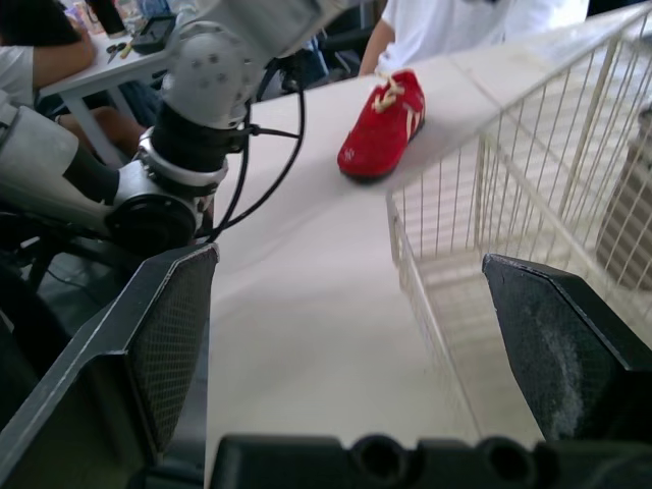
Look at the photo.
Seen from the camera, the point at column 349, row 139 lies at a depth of 45.7 cm.
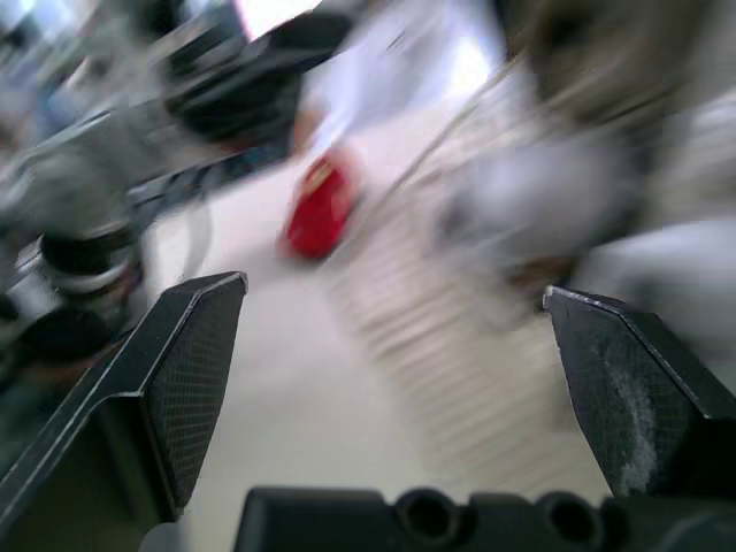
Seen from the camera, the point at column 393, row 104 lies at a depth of 89.2 cm.
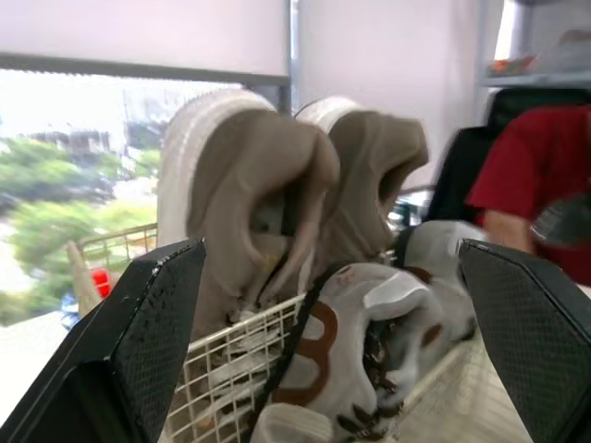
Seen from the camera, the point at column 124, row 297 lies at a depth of 6.7 cm.
